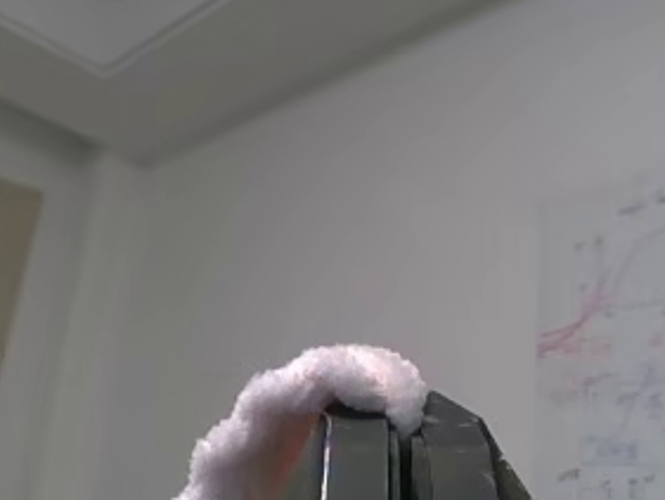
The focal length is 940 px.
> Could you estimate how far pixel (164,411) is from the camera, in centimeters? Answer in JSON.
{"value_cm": 208.9}
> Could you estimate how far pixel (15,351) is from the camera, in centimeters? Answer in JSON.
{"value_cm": 225.5}
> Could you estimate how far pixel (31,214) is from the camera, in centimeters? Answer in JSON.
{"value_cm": 239.6}
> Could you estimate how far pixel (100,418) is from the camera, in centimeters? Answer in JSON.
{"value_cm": 226.6}
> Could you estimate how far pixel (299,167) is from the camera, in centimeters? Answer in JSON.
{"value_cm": 204.7}
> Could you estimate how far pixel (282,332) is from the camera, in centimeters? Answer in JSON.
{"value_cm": 189.8}
